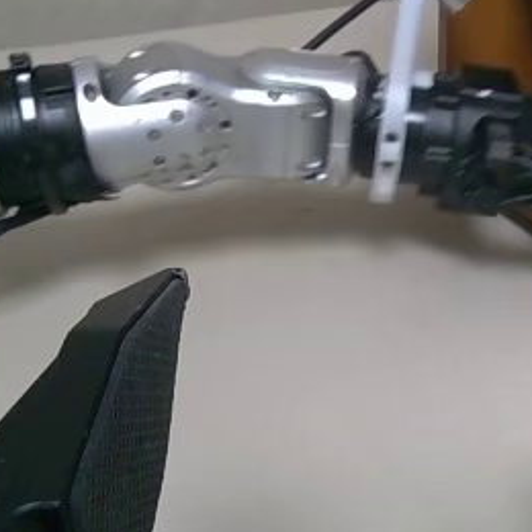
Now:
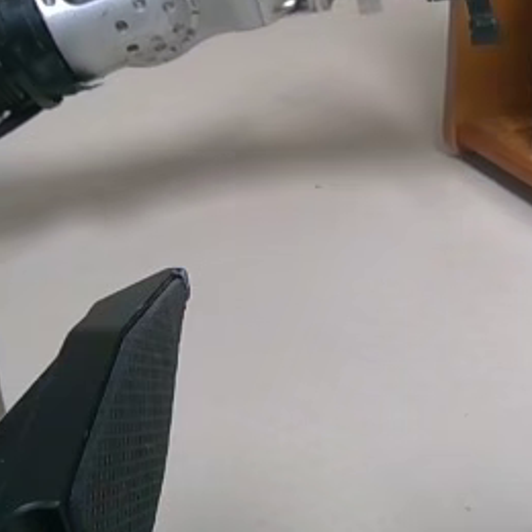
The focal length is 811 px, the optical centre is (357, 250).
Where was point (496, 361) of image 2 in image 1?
[467, 401]
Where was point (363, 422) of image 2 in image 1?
[319, 465]
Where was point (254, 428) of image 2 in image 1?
[206, 469]
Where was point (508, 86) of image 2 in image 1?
hidden
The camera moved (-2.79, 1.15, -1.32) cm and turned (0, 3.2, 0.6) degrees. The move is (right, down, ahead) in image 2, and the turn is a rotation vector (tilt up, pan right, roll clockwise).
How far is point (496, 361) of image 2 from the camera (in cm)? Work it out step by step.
Match in image 1: (467, 401)
Lens distortion: small
Without the rotation = (467, 401) rotated by (0, -3.2, -0.6) degrees = (423, 399)
Disparity in x = 423 - 496 = -73 px
Pixels from centre = 423 - 357 = 66 px
Depth = (focal length * move right - pixels from centre * move ahead) / disparity = (811 * (-2.79) - 66 * (-1.32)) / (-73) = (-2262.69 - (-87.12)) / (-73) = -2175.57 / (-73) = 29.8 cm
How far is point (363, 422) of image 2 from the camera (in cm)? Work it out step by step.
Match in image 1: (319, 465)
Lens distortion: small
Without the rotation = (319, 465) rotated by (0, -3.2, -0.6) degrees = (276, 467)
Disparity in x = 276 - 363 = -87 px
Pixels from centre = 276 - 357 = -81 px
Depth = (focal length * move right - pixels from centre * move ahead) / disparity = (811 * (-2.79) - (-81) * (-1.32)) / (-87) = (-2262.69 - 106.92) / (-87) = -2369.61 / (-87) = 27.2 cm
